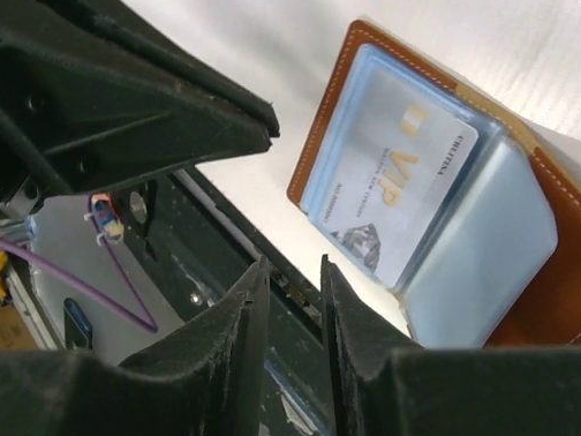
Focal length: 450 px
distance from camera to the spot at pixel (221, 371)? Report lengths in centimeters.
around 7.7 centimeters
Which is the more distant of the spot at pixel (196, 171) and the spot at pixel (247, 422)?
the spot at pixel (196, 171)
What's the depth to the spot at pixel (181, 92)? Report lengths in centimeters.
around 15.8 centimeters
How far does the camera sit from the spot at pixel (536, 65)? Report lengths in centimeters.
around 15.1 centimeters
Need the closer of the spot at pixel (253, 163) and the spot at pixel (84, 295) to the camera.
the spot at pixel (253, 163)
